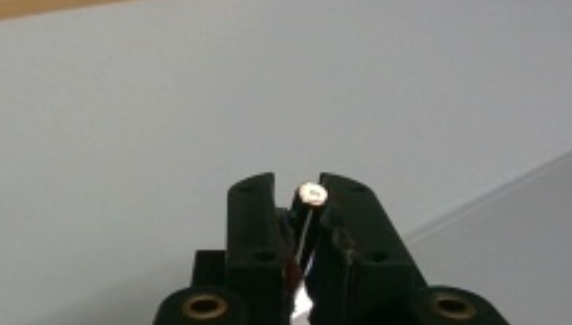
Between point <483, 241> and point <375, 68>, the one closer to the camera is point <483, 241>.
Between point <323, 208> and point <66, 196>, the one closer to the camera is point <323, 208>.
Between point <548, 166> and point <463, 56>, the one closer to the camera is point <548, 166>.
